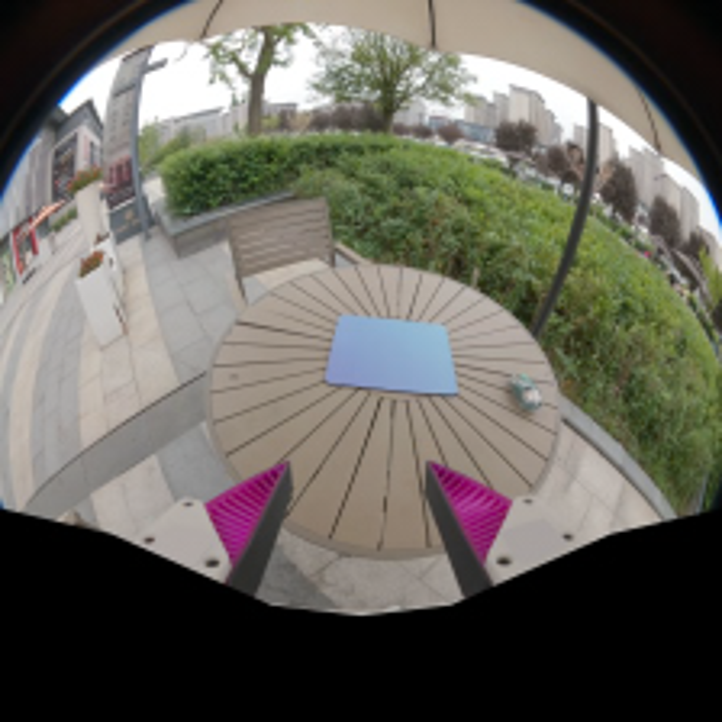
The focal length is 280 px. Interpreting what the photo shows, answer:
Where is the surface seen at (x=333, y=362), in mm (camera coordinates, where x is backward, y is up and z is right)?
(-575, -5, -57)

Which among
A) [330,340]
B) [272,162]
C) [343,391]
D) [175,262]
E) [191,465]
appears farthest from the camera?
[272,162]

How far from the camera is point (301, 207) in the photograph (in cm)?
113.3

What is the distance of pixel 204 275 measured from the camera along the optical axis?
2.293 metres

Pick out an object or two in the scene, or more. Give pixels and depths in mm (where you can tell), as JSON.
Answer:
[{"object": "small dark mouse", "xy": [530, 398], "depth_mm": 507}, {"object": "wooden chair", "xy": [278, 236], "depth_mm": 1130}, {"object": "round wooden table", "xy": [298, 414], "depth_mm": 491}, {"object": "green hedge", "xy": [485, 214]}]

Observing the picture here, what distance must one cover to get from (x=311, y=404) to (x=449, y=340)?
14.36 inches

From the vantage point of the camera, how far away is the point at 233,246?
40.97 inches

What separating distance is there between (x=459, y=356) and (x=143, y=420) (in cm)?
167.0

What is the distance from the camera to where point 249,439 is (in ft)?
1.449

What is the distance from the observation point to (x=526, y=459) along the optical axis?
0.440 meters

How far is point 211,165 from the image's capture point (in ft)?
7.568

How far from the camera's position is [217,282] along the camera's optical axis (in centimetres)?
219.9

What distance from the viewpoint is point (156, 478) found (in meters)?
1.040

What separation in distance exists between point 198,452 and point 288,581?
75.7 centimetres

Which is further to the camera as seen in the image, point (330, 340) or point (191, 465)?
point (191, 465)

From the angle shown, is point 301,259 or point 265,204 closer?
point 301,259

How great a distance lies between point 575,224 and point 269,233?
49.03 inches

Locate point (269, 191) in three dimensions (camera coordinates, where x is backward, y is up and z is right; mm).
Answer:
(-3058, 2191, -1201)
